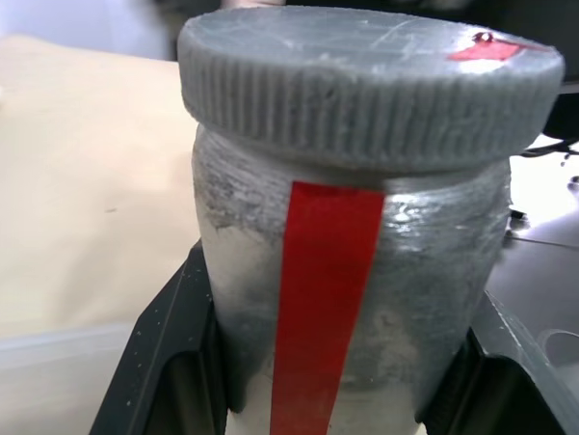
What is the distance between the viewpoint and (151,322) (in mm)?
62

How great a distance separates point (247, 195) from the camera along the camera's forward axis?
0.053 m

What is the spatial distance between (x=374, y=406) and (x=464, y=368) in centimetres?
1.6

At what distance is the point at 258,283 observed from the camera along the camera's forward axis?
0.054 metres

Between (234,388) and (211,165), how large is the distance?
4.0cm

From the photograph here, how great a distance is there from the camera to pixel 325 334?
54mm

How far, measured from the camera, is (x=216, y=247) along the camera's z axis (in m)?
0.057

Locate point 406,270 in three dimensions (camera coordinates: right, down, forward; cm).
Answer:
(1.6, 0.7, 5.1)

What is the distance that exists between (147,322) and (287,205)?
32 mm

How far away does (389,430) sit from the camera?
0.211 ft

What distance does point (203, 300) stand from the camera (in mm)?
65

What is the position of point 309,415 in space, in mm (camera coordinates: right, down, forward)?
(3, 32, 62)

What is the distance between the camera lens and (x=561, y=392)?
0.055 m

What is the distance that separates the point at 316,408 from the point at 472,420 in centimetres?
2.6

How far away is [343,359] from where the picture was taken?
0.181ft

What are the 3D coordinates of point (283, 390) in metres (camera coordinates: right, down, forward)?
(-0.001, 0.027, 0.060)

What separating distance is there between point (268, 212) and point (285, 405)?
3.3 cm
